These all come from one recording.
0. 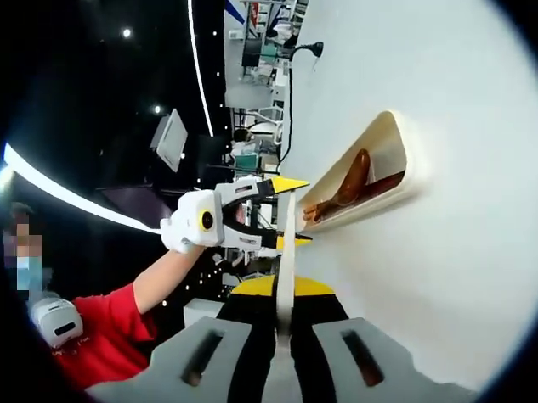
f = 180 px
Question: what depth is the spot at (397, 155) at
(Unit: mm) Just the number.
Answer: 97

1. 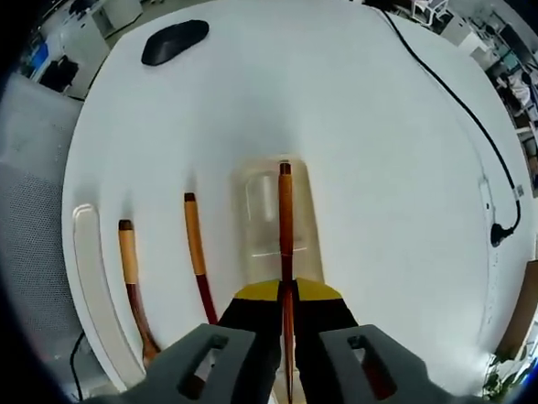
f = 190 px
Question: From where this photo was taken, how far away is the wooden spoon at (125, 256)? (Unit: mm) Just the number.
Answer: 133

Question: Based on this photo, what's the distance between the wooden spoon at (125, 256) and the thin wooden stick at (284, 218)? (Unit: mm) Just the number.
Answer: 145

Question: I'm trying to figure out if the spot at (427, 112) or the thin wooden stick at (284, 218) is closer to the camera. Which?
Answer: thin wooden stick at (284, 218)

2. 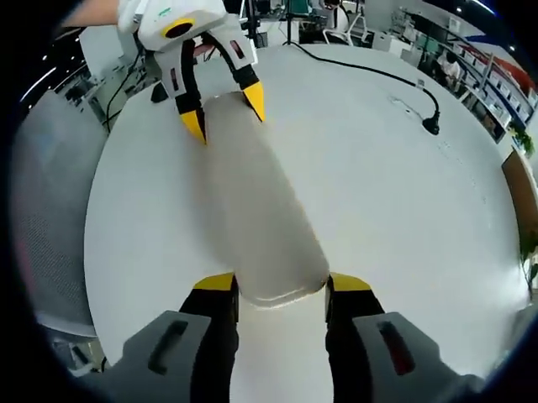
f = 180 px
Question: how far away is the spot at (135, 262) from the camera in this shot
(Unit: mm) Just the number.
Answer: 128

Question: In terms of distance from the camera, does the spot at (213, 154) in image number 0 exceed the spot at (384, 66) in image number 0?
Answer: Yes

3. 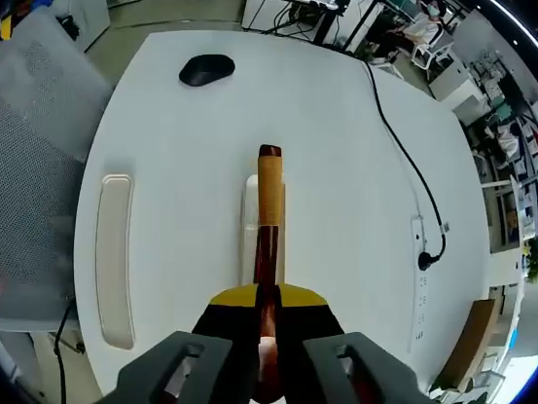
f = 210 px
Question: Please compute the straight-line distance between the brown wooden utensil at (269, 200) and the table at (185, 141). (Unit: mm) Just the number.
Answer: 208

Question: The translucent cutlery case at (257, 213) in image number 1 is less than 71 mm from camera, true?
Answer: No

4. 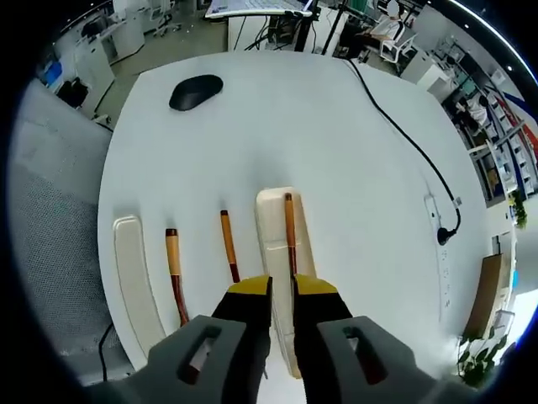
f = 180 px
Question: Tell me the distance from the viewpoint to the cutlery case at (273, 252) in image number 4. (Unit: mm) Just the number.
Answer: 198

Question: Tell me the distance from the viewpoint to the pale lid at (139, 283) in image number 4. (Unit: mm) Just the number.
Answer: 157

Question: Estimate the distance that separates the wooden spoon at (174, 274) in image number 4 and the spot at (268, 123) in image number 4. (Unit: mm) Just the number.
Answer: 249

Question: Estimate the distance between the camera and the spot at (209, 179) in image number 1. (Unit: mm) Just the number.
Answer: 150

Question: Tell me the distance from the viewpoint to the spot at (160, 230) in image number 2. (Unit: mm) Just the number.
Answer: 146

